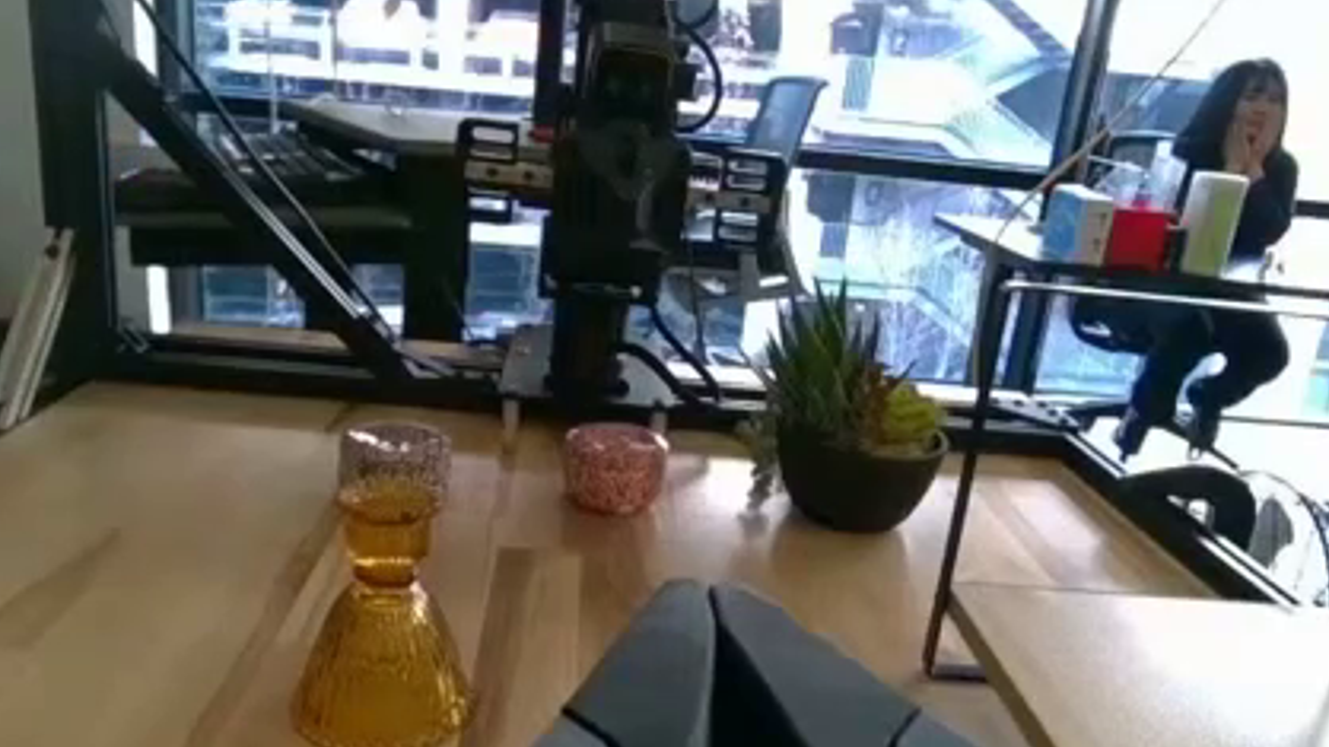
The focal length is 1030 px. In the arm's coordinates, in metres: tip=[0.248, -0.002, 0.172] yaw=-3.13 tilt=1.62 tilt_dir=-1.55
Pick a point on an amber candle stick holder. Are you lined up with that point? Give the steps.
Amber candle stick holder: at (383, 700)
Going straight down, the gripper lands: below the picture
Error right in the picture ~ -0.085 m
Error up in the picture ~ 0.238 m
Picture right, in the arm's axes = (cos(yaw), sin(yaw)) = (cos(-3.13), sin(-3.13)) = (-1.000, -0.012)
Picture up, in the arm's axes = (-sin(yaw), cos(yaw)) = (0.012, -1.000)
Move = error right * picture right + error up * picture up = -0.085 * (-1.000, -0.012) + 0.238 * (0.012, -1.000) = (0.088, -0.237) m
Target = tip + move = (0.248, -0.002) + (0.088, -0.237) = (0.336, -0.239) m
Length of the move = sqrt(0.088**2 + (-0.237)**2) = 0.253 m
Lined up (within 0.02 m)? 0.253 >= 0.02, so no
